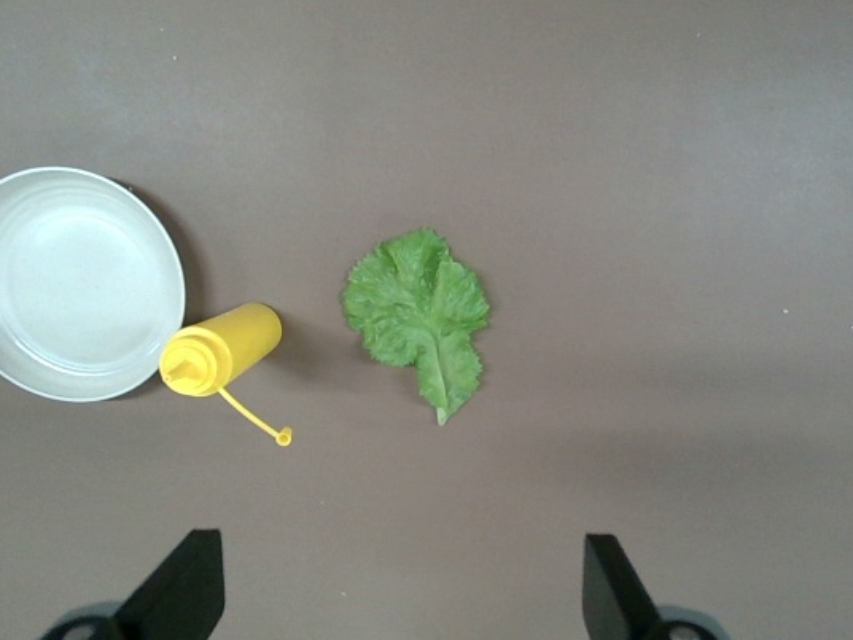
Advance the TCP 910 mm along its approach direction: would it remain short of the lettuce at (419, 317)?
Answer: no
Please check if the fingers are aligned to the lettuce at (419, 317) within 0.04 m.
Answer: yes
